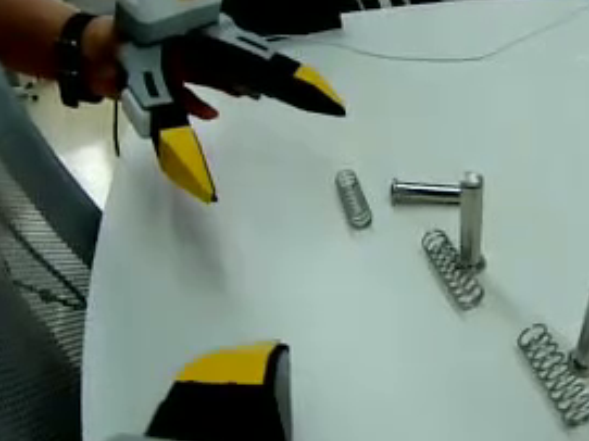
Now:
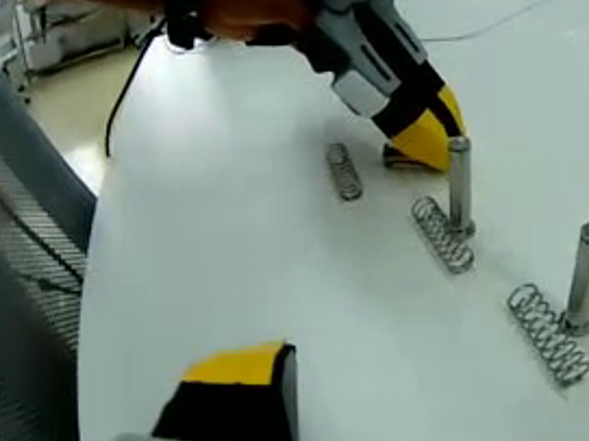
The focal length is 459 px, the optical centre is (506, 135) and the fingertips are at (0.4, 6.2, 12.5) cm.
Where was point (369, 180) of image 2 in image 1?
[379, 208]
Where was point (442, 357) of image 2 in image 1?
[450, 394]
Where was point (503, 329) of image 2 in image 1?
[511, 367]
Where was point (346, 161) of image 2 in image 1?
[356, 187]
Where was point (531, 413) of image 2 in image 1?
out of view
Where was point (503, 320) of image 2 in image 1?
[512, 359]
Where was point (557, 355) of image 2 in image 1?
[565, 395]
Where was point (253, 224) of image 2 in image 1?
[261, 248]
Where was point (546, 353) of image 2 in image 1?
[555, 393]
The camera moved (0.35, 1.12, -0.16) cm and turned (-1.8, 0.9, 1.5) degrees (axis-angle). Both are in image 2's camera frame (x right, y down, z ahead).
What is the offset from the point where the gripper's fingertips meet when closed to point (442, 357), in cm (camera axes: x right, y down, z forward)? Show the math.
Same point in image 1: (450, 394)
Lens distortion: too large to triangulate
Depth by eye ≈ 17.7 cm
Right of the camera ≈ -2.7 cm
Down from the camera ≈ 9.4 cm
From the fingertips = (right, down, depth) − fingertips = (-2.7, 9.4, 17.7) − (0.4, 6.2, 12.5) = (-3.1, 3.2, 5.2) cm
Between the fingers? no
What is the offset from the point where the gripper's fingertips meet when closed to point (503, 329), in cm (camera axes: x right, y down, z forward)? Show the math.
Same point in image 1: (511, 367)
Lens distortion: too large to triangulate
Depth by eye ≈ 19.3 cm
Right of the camera ≈ -0.1 cm
Down from the camera ≈ 8.7 cm
From the fingertips = (right, down, depth) − fingertips = (-0.1, 8.7, 19.3) − (0.4, 6.2, 12.5) = (-0.5, 2.5, 6.8) cm
Between the fingers? no
